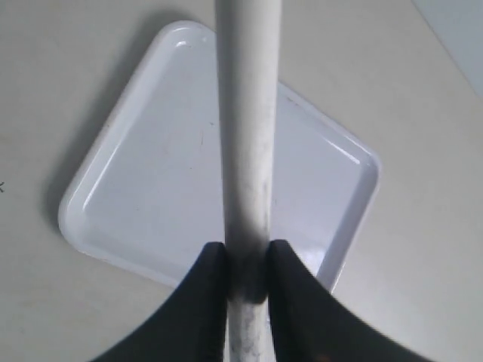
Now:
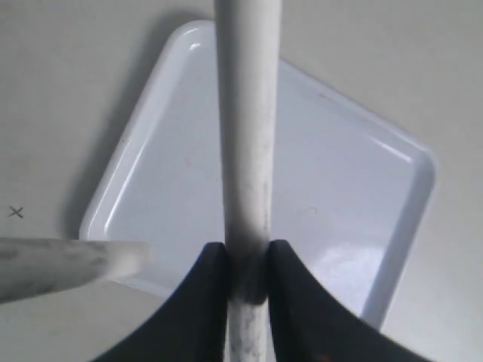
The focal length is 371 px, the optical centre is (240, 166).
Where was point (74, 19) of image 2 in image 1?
[67, 7]
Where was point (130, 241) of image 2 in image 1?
[107, 221]
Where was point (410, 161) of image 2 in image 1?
[358, 163]
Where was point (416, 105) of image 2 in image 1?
[365, 115]
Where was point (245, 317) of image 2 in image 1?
moved
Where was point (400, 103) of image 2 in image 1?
[353, 113]
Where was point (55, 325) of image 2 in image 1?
[29, 298]
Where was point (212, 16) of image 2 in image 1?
[196, 18]
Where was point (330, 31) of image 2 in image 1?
[299, 44]
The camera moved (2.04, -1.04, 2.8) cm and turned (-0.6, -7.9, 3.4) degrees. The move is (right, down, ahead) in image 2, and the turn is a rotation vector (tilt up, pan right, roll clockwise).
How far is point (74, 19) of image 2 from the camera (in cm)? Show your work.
Same point in image 1: (67, 7)
Lens distortion: small
With the camera's turn undone = (67, 7) rotated by (0.6, 7.9, -3.4) degrees = (117, 20)
Disparity in x = 117 - 74 = 43 px
Pixels from centre = 117 - 240 = -123 px
Depth = (focal length * move right - pixels from centre * move ahead) / disparity = (371 * 2.04 - (-123) * 2.8) / 43 = (756.84 - (-344.4)) / 43 = 1101.24 / 43 = 25.6 cm
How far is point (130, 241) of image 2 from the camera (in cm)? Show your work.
Same point in image 1: (107, 221)
Lens distortion: small
With the camera's turn undone = (107, 221) rotated by (0.6, 7.9, -3.4) degrees = (166, 221)
Disparity in x = 166 - 130 = 36 px
Pixels from centre = 166 - 240 = -74 px
Depth = (focal length * move right - pixels from centre * move ahead) / disparity = (371 * 2.04 - (-74) * 2.8) / 36 = (756.84 - (-207.2)) / 36 = 964.04 / 36 = 26.8 cm
